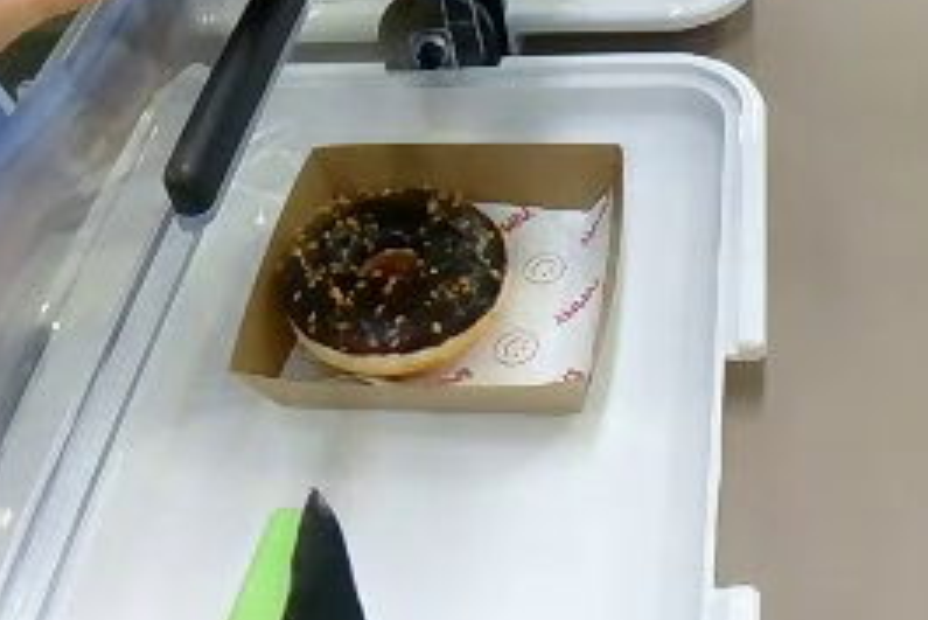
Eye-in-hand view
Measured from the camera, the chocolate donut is 50.1 cm away.
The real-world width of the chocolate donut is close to 9.1 cm.
